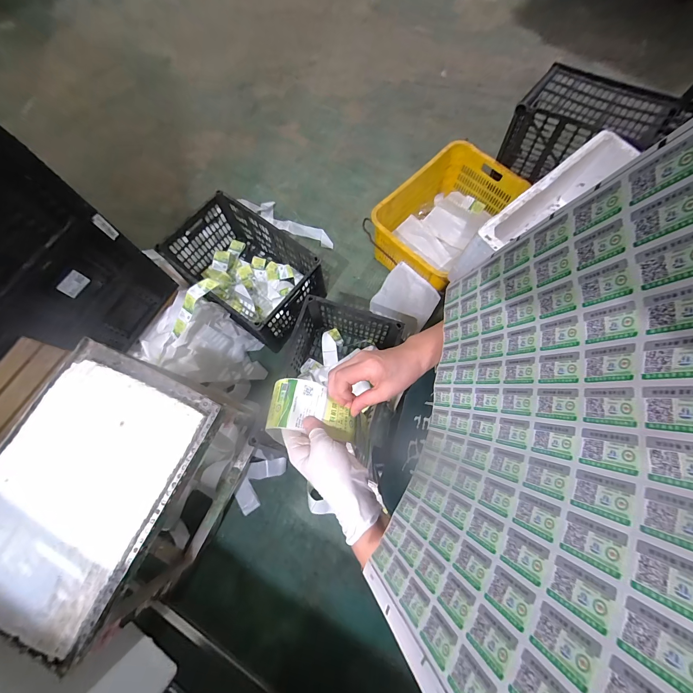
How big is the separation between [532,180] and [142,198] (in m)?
1.87

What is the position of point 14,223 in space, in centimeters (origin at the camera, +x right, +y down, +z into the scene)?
(-76.4, -28.2, 70.0)

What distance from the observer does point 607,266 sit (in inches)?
5.88

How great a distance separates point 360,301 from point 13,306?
1098 mm

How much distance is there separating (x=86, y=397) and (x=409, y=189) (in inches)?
51.26

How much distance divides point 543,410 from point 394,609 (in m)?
0.16

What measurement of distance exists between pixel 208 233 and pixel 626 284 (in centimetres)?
147.3

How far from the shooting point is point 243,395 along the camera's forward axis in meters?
1.26

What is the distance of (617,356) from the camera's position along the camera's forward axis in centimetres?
14.2

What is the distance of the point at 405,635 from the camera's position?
0.18 meters

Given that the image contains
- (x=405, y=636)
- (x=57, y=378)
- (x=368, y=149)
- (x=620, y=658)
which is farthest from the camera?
(x=368, y=149)

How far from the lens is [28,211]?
0.70 m

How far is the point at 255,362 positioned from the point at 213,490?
503 mm

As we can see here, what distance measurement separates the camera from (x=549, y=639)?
125 mm

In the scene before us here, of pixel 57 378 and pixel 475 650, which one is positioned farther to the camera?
pixel 57 378

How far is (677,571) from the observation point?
0.339ft

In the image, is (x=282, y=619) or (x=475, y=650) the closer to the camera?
(x=475, y=650)

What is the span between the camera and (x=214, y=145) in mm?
1710

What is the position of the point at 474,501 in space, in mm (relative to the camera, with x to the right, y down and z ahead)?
(83, 100, 197)

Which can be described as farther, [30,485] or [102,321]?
[102,321]

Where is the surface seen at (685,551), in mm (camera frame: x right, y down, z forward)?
(116, 70, 104)

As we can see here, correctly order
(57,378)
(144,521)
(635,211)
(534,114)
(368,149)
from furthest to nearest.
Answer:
(368,149) > (534,114) > (57,378) > (144,521) > (635,211)

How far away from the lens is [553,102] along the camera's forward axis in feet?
3.75
